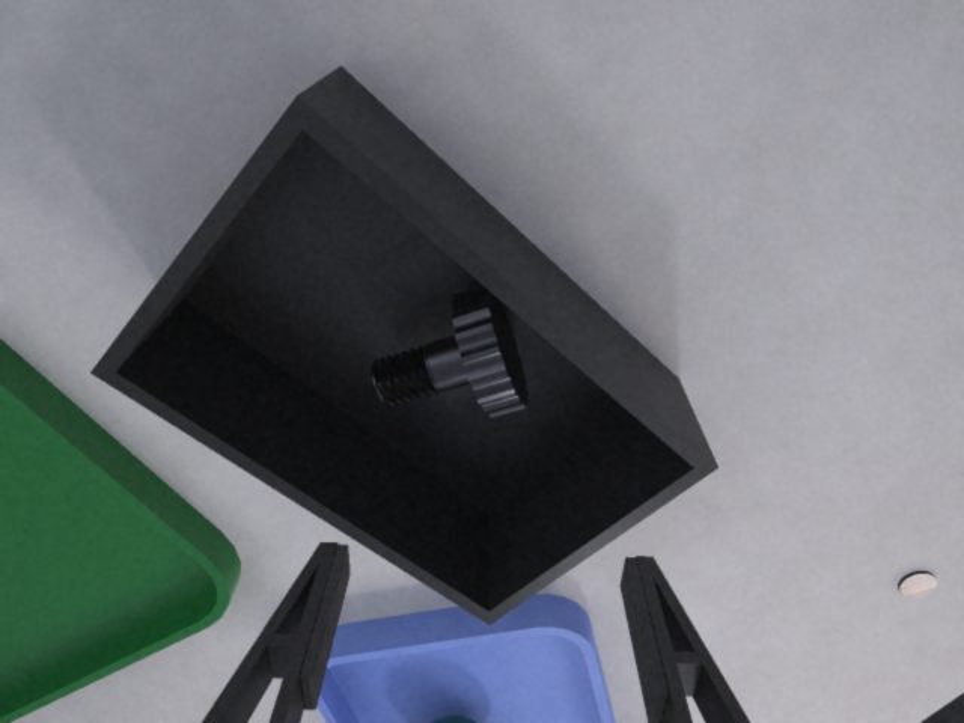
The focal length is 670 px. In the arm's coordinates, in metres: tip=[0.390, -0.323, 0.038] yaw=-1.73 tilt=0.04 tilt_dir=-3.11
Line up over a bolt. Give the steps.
Bolt: at (445, 366)
Going straight down, the gripper lands at: (488, 358)
Gap right in the picture ≈ -0.015 m
Gap up in the picture ≈ -0.012 m
Picture right, in the arm's axes = (cos(yaw), sin(yaw)) = (cos(-1.73), sin(-1.73)) = (-0.159, -0.987)
Picture up, in the arm's axes = (-sin(yaw), cos(yaw)) = (0.987, -0.159)
Move = gap right * picture right + gap up * picture up = -0.015 * (-0.159, -0.987) + (-0.012) * (0.987, -0.159) = (-0.009, 0.017) m
Goal = tip + move = (0.390, -0.323) + (-0.009, 0.017) = (0.381, -0.306) m
Distance to move = sqrt((-0.009)^2 + 0.017^2) = 0.019 m
Lined up already (within 0.02 m)? 0.019 < 0.02, so yes
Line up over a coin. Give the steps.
Coin: at (916, 583)
Going straight down, the gripper lands at: (488, 358)
Gap right in the picture ≈ 0.227 m
Gap up in the picture ≈ -0.151 m
Picture right, in the arm's axes = (cos(yaw), sin(yaw)) = (cos(-1.73), sin(-1.73)) = (-0.159, -0.987)
Picture up, in the arm's axes = (-sin(yaw), cos(yaw)) = (0.987, -0.159)
Move = gap right * picture right + gap up * picture up = 0.227 * (-0.159, -0.987) + (-0.151) * (0.987, -0.159) = (-0.185, -0.200) m
Goal = tip + move = (0.390, -0.323) + (-0.185, -0.200) = (0.205, -0.523) m
Distance to move = sqrt((-0.185)^2 + (-0.200)^2) = 0.272 m
Lined up already (within 0.02 m)? 0.272 >= 0.02, so no
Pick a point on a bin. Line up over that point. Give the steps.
Bin: at (384, 291)
Going straight down, the gripper lands at: (488, 358)
Gap right in the picture ≈ -0.041 m
Gap up in the picture ≈ 0.002 m
Picture right, in the arm's axes = (cos(yaw), sin(yaw)) = (cos(-1.73), sin(-1.73)) = (-0.159, -0.987)
Picture up, in the arm's axes = (-sin(yaw), cos(yaw)) = (0.987, -0.159)
Move = gap right * picture right + gap up * picture up = -0.041 * (-0.159, -0.987) + 0.002 * (0.987, -0.159) = (0.008, 0.040) m
Goal = tip + move = (0.390, -0.323) + (0.008, 0.040) = (0.398, -0.283) m
Distance to move = sqrt(0.008^2 + 0.040^2) = 0.041 m
Lined up already (within 0.02 m)? 0.041 >= 0.02, so no
